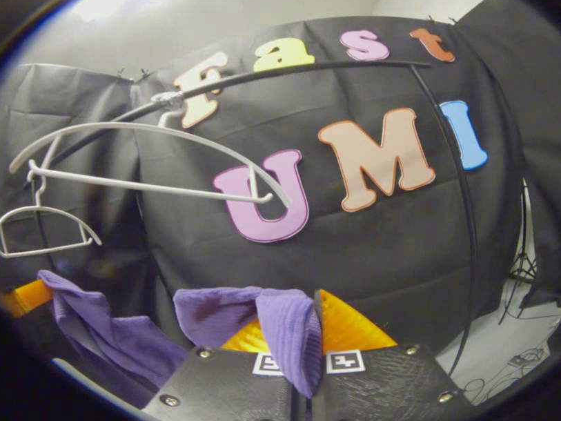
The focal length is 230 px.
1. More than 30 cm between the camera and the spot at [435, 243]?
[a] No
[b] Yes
b
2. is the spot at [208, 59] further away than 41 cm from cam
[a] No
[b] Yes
b
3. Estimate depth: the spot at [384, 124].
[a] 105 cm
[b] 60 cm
b
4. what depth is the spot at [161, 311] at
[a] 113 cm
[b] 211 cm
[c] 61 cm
c
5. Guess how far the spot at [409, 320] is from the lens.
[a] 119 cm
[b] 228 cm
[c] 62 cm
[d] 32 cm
c
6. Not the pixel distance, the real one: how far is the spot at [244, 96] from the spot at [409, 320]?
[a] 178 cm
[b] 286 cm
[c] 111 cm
c
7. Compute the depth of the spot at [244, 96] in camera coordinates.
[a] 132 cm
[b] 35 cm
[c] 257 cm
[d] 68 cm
d
